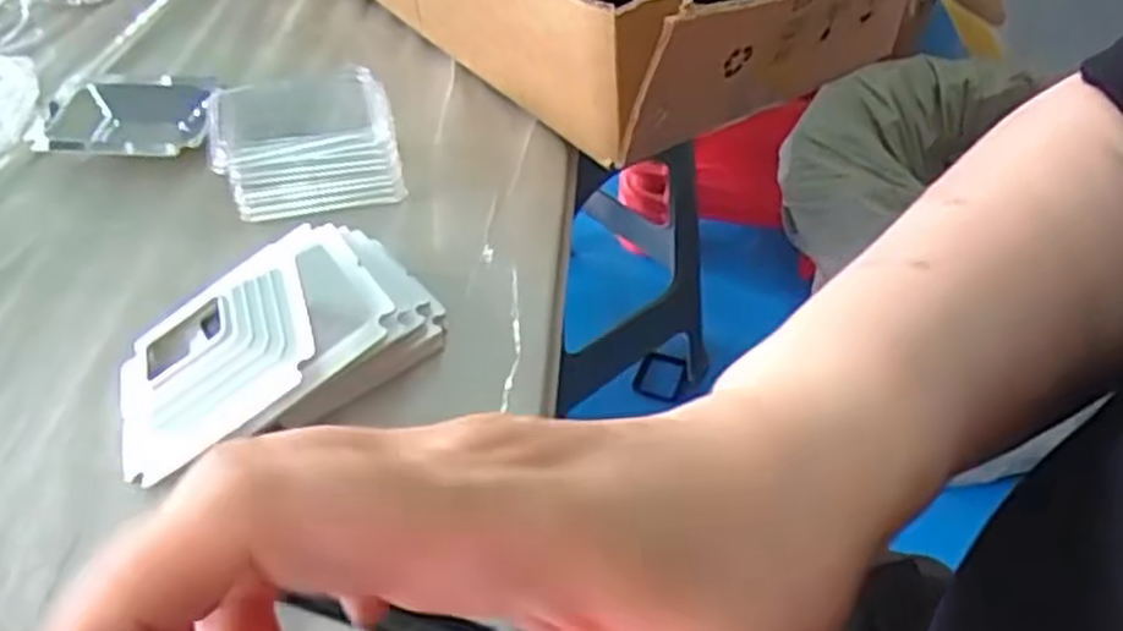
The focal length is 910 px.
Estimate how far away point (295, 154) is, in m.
0.381
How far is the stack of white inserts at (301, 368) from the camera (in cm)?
31.4
